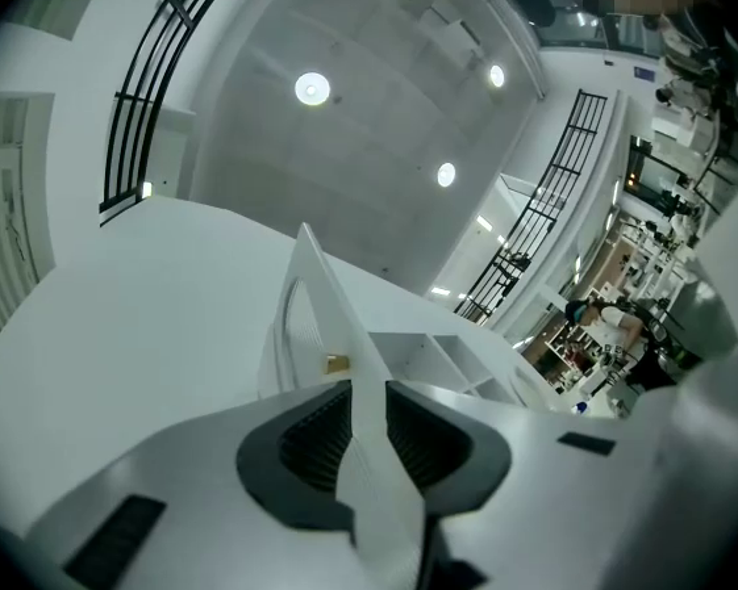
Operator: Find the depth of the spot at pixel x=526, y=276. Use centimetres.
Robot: Roughly 368.3 centimetres from the viewpoint.
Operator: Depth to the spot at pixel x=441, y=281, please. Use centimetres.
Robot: 600.3 centimetres.
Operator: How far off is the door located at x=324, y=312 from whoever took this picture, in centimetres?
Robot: About 21.0 centimetres.
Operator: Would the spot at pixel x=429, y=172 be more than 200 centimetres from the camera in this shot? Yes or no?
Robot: yes
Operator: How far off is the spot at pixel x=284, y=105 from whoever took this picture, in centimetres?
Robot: 288.5 centimetres from the camera.
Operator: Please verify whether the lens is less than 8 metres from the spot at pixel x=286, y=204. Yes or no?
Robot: yes
